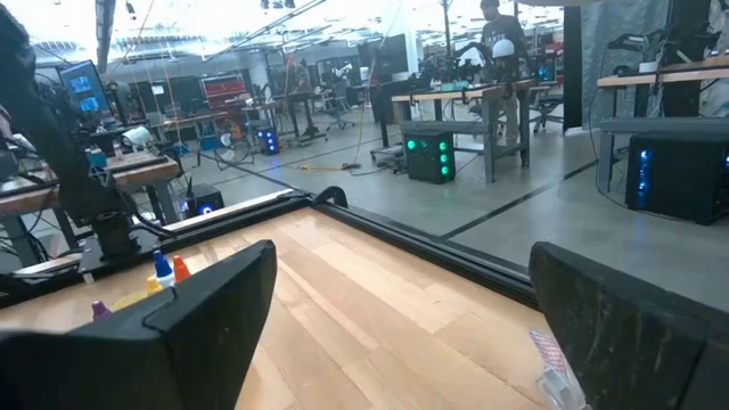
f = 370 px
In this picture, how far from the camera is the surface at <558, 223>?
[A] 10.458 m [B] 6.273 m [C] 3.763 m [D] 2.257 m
[D]
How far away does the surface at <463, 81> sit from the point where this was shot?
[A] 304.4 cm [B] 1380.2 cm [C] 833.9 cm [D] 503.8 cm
[A]
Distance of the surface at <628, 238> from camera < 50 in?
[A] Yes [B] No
[B]
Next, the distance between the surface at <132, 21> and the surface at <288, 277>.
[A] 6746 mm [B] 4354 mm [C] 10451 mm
[B]
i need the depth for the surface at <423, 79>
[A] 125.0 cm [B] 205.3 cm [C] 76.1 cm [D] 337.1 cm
[D]
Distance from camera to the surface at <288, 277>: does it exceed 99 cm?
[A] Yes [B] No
[B]
